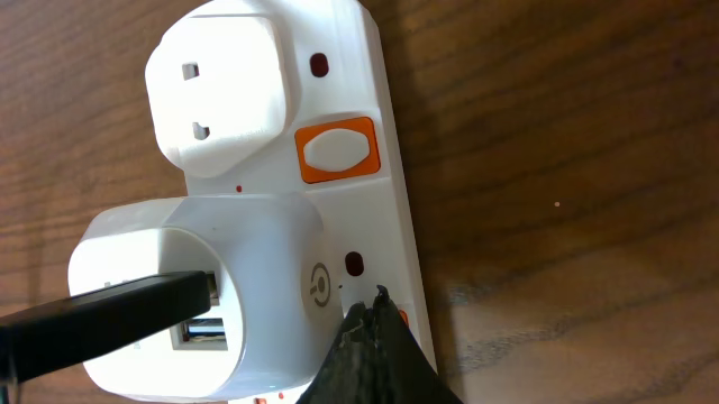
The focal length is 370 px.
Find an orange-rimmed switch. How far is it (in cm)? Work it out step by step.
Location: (338, 152)
Opposite edges: (299, 157), (376, 143)
Size in pixels = √((376 - 299)² + (157 - 143)²) = 78 px
Real size ≈ 2.2 cm
Depth = focal length · real size / size in pixels = 370 · 2.2 / 78 = 10.4 cm
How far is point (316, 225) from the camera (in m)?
0.082
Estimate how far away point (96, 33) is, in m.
0.156
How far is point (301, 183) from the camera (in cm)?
10.2
